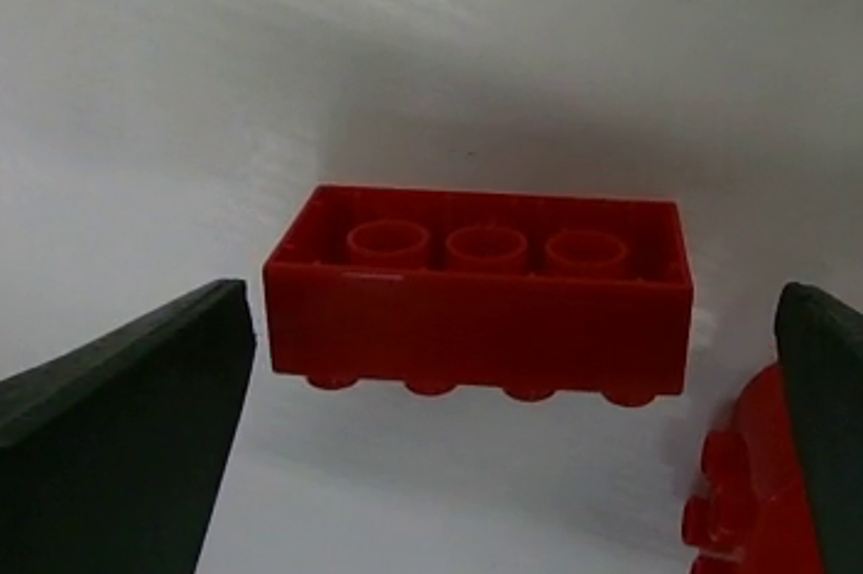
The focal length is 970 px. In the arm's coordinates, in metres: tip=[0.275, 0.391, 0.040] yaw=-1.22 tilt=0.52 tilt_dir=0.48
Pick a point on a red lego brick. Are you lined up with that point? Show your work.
Red lego brick: at (437, 290)
Spot straight below the gripper: (511, 307)
Offset right in the picture ≈ -0.010 m
Offset up in the picture ≈ 0.006 m
Picture right, in the arm's axes = (cos(yaw), sin(yaw)) = (cos(-1.22), sin(-1.22)) = (0.344, -0.939)
Picture up, in the arm's axes = (-sin(yaw), cos(yaw)) = (0.939, 0.344)
Move = offset right × picture right + offset up × picture up = -0.010 × (0.344, -0.939) + 0.006 × (0.939, 0.344) = (0.002, 0.011) m
Target = tip + move = (0.275, 0.391) + (0.002, 0.011) = (0.277, 0.402) m
Length of the move = √(0.002² + 0.011²) = 0.011 m
Lined up (within 0.02 m)? 0.011 < 0.02, so yes
